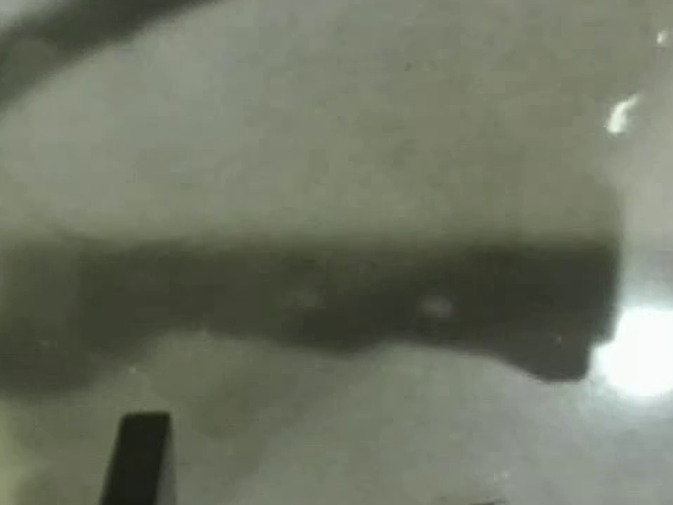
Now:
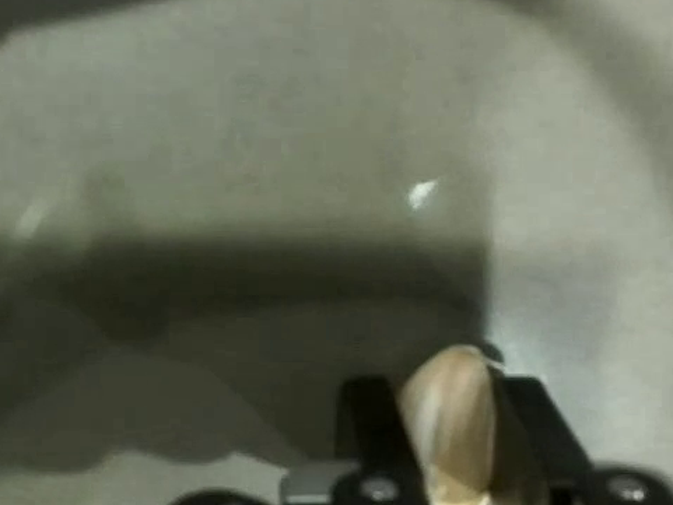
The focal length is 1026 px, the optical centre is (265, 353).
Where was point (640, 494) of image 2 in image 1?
on the gripper
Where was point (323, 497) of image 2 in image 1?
on the gripper
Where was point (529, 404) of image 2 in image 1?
on the gripper
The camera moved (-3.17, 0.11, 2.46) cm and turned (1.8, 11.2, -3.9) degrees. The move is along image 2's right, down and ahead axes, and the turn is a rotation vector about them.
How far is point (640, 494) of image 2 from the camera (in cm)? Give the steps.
Match in image 1: it moves with the camera, so can't triangulate
Depth by eye ≈ 12.7 cm
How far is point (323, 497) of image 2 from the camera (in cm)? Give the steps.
Match in image 1: it moves with the camera, so can't triangulate
Depth by eye ≈ 13.4 cm
